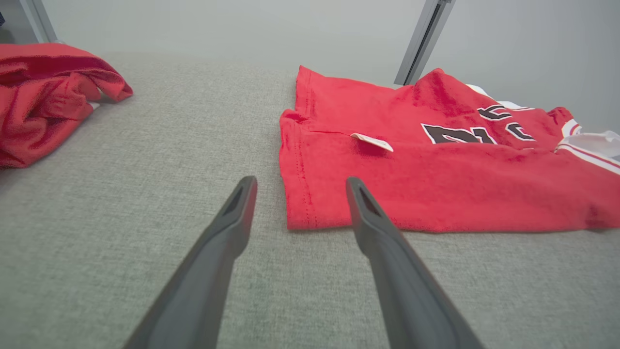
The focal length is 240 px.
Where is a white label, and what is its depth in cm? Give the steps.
Position in the image: (362, 137)
Endpoints: (353, 133), (392, 148)
Apparent span = √((392 - 353)² + (148 - 133)²) = 42 px
True span ≈ 3.3 cm
Depth = focal length × true span / apparent span = 240 × 3.3 / 42 = 18.9 cm
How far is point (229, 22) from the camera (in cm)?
59.2
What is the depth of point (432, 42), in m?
0.60
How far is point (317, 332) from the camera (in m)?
0.11
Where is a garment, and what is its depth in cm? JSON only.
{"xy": [476, 175], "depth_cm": 17.8}
